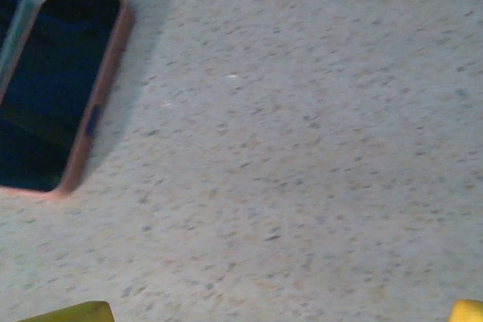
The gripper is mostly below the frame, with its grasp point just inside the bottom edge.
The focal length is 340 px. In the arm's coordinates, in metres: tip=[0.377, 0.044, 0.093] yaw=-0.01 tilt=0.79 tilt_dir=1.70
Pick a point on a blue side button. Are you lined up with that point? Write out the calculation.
Blue side button: at (94, 117)
Where the gripper would land, going straight down: (301, 312)
Offset right in the image ≈ -0.130 m
Offset up in the image ≈ 0.119 m
Image right, in the arm's axes = (cos(yaw), sin(yaw)) = (cos(-0.01), sin(-0.01)) = (1.000, -0.010)
Image up, in the arm's axes = (-sin(yaw), cos(yaw)) = (0.010, 1.000)
Move = offset right · image right + offset up · image up = -0.130 · (1.000, -0.010) + 0.119 · (0.010, 1.000) = (-0.129, 0.120) m
Goal = tip + move = (0.377, 0.044) + (-0.129, 0.120) = (0.248, 0.164) m
Distance to move = √((-0.129)² + 0.120²) = 0.176 m
Lined up (within 0.02 m)? 0.176 ≥ 0.02, so no
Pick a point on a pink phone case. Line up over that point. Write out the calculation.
Pink phone case: at (71, 180)
Where the gripper would land, going straight down: (301, 312)
Offset right in the image ≈ -0.139 m
Offset up in the image ≈ 0.077 m
Image right, in the arm's axes = (cos(yaw), sin(yaw)) = (cos(-0.01), sin(-0.01)) = (1.000, -0.010)
Image up, in the arm's axes = (-sin(yaw), cos(yaw)) = (0.010, 1.000)
Move = offset right · image right + offset up · image up = -0.139 · (1.000, -0.010) + 0.077 · (0.010, 1.000) = (-0.138, 0.078) m
Goal = tip + move = (0.377, 0.044) + (-0.138, 0.078) = (0.239, 0.122) m
Distance to move = √((-0.138)² + 0.078²) = 0.159 m
Lined up before the move (within 0.02 m)? 0.159 ≥ 0.02, so no
